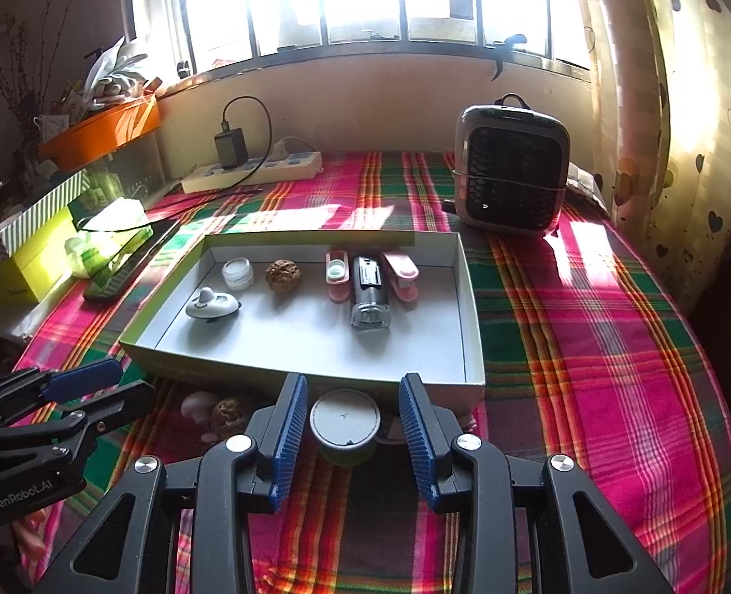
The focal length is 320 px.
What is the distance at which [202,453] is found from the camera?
157mm

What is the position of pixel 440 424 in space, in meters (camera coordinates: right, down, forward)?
(0.022, 0.038, 0.087)

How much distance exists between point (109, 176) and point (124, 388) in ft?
1.744

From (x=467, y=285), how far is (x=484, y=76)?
464 mm

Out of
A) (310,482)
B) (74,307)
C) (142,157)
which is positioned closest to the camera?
(310,482)

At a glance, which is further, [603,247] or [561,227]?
[561,227]

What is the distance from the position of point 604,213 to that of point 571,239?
139 millimetres

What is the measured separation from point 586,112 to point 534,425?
24.01 inches

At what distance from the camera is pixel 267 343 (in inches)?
8.71

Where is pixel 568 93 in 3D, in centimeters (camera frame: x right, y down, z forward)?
(39.0, -38.4, 42.0)

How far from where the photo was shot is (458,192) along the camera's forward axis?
31.0 cm

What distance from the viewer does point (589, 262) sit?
279 millimetres

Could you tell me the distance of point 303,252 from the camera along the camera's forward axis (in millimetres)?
283

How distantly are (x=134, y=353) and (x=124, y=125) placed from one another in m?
0.479

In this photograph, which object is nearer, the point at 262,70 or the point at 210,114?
the point at 262,70

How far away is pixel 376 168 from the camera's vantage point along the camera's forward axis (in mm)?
491

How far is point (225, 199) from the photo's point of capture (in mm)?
444

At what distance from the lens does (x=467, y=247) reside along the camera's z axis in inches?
11.86

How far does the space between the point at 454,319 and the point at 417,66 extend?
0.470 meters

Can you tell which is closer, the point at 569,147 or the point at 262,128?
the point at 569,147

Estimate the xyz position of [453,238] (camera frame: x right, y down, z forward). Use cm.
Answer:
(7.3, -4.8, 25.5)

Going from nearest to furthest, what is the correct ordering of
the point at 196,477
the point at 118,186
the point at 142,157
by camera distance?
the point at 196,477
the point at 118,186
the point at 142,157

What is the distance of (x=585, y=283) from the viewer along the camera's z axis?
25.4cm
